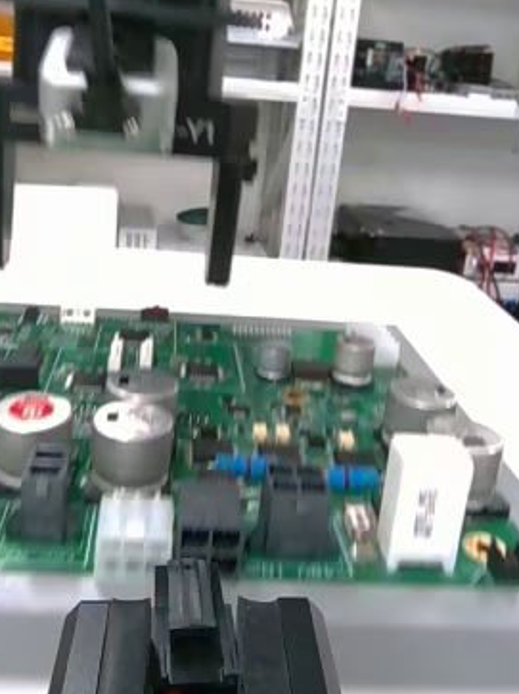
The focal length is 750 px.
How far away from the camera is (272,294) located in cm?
78.1

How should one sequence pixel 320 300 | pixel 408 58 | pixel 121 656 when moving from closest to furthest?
pixel 121 656 < pixel 320 300 < pixel 408 58

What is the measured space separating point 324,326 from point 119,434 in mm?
152

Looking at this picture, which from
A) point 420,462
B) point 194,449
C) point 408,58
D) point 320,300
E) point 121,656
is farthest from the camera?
point 408,58

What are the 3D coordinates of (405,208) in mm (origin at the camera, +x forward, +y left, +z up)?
(3025, -582, 561)

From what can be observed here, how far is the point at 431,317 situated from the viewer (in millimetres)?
782

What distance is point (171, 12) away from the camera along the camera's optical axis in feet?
0.839

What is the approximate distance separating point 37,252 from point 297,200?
168.3 cm

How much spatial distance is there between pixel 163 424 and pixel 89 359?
0.244 ft

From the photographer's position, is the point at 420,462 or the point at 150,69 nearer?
the point at 420,462

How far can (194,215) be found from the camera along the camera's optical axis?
9.358 feet

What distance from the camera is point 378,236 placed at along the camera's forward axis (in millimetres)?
2615

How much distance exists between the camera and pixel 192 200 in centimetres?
288.7

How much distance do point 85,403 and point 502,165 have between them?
308.0 centimetres

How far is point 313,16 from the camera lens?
2197 millimetres

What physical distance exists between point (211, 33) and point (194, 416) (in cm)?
14.8

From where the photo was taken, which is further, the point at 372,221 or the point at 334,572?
the point at 372,221

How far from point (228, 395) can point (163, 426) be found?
0.203ft

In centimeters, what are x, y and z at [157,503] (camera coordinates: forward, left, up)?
(16.3, 2.2, -3.3)

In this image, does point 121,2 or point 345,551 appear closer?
point 345,551

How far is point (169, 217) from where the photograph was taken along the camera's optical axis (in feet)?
9.510

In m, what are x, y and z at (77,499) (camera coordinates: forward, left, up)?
(0.179, 0.043, -0.036)

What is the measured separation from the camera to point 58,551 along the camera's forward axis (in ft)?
0.527
